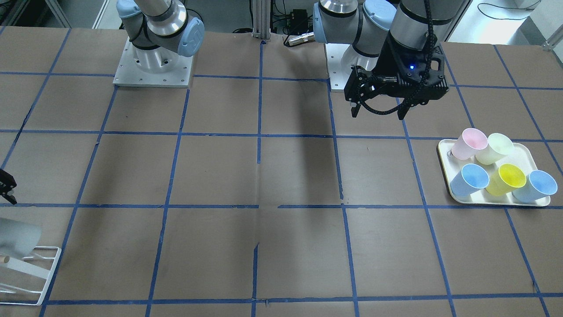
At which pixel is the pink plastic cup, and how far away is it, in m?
(471, 140), 0.942 m
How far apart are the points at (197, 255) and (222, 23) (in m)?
1.958
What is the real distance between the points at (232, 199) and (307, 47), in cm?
66.6
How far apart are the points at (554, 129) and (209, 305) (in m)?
1.221
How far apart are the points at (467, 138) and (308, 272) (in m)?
0.637
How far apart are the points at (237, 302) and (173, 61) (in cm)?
81.4
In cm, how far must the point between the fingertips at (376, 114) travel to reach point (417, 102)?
7.5
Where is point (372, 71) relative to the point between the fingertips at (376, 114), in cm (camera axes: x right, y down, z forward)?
-3.1, -5.8, -8.3
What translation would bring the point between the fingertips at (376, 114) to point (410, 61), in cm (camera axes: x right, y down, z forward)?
0.4, -5.5, -15.0
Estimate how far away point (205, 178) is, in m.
0.889
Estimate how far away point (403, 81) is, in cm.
42.3
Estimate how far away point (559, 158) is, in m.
0.982
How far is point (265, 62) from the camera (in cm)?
113.1
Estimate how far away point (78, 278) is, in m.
0.738
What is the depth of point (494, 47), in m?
1.223
